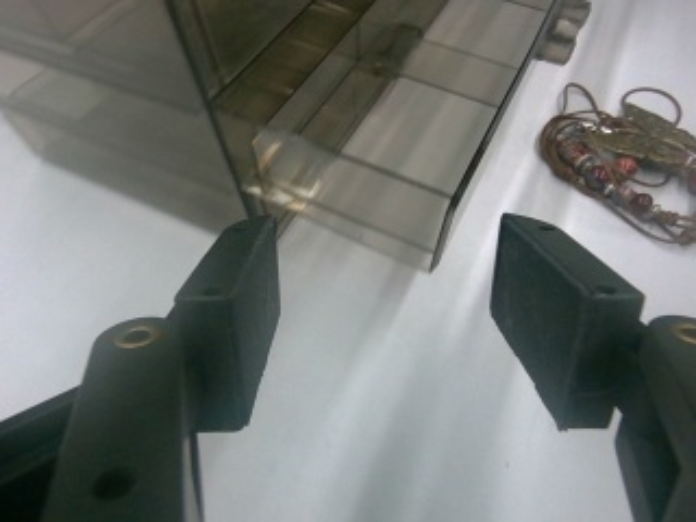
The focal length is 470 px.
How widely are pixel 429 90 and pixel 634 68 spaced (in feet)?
0.347

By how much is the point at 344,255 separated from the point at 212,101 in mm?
80

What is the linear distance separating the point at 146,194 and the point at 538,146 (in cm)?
17.3

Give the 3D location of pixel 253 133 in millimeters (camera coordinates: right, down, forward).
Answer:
(-30, -41, 151)

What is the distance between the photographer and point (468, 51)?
254mm

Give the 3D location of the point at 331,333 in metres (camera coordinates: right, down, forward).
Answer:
(-0.006, 0.026, 0.169)

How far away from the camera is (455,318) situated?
169mm

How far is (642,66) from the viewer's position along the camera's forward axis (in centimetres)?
23.7

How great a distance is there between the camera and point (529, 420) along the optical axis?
148mm

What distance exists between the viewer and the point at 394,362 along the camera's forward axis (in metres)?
0.162

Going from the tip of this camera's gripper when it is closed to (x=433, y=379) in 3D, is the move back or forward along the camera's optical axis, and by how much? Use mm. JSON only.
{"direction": "forward", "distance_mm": 44}

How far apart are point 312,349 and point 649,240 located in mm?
137

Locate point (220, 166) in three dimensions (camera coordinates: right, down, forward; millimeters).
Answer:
(-40, -30, 149)

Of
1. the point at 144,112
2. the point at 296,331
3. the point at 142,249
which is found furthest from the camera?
the point at 142,249

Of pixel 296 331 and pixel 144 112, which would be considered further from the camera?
pixel 296 331

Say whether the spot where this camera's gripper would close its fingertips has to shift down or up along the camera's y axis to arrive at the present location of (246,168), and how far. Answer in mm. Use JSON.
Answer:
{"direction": "up", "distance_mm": 38}

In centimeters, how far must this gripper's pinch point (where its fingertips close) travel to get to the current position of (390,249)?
7.5

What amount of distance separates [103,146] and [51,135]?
3.6 centimetres

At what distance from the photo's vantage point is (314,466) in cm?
14.5

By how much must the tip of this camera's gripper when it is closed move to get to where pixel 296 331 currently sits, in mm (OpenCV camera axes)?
(-30, 18, 57)

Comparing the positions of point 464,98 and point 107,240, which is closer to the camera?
point 107,240

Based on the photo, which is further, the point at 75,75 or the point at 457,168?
the point at 457,168

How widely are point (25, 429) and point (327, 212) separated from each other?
0.472 feet

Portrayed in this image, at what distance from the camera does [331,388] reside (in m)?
0.158

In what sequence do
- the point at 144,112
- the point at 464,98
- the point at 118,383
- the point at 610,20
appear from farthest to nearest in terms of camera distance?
the point at 610,20 → the point at 464,98 → the point at 144,112 → the point at 118,383

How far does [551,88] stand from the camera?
23.3 cm

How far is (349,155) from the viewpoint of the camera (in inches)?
8.28
